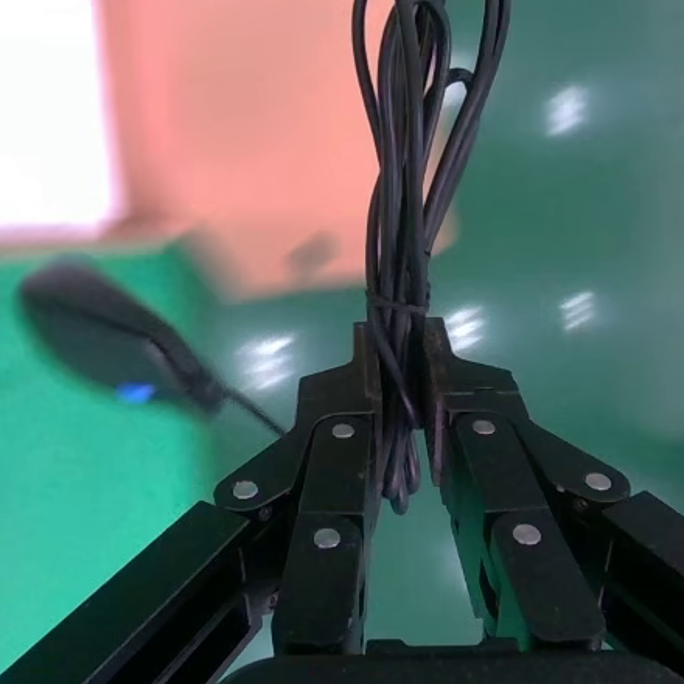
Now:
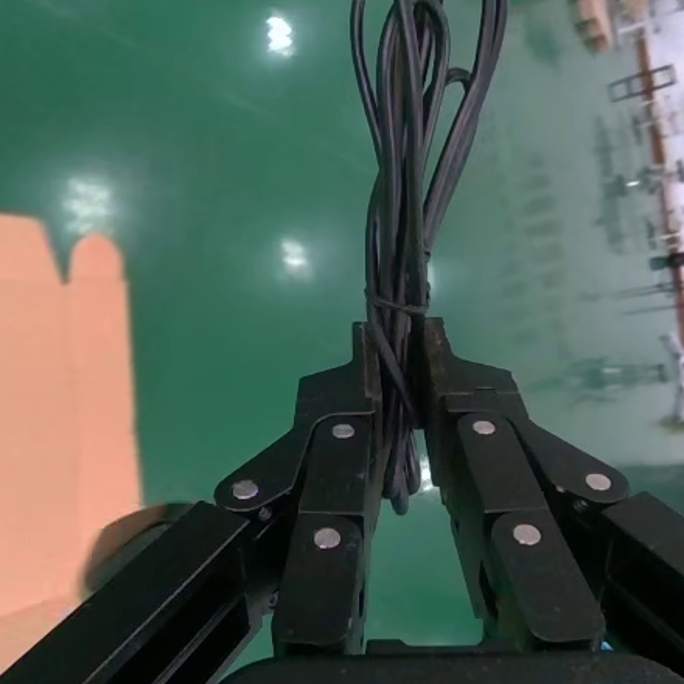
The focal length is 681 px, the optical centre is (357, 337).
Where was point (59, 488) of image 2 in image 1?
[355, 126]
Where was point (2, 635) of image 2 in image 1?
[316, 250]
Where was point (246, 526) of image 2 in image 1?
on the gripper
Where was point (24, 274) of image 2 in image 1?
out of view
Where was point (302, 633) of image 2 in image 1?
on the gripper
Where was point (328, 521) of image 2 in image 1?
on the gripper
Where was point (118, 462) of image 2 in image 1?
hidden
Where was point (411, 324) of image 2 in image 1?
on the gripper
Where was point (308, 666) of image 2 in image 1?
on the gripper
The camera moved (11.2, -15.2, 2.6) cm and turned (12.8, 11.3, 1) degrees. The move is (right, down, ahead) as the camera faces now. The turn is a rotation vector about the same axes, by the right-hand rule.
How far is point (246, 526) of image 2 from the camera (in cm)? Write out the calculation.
In image 1: it moves with the camera, so can't triangulate
Depth ≈ 9.4 cm
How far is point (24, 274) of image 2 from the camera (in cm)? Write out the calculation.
In image 1: out of view, so can't triangulate
Depth ≈ 49.2 cm
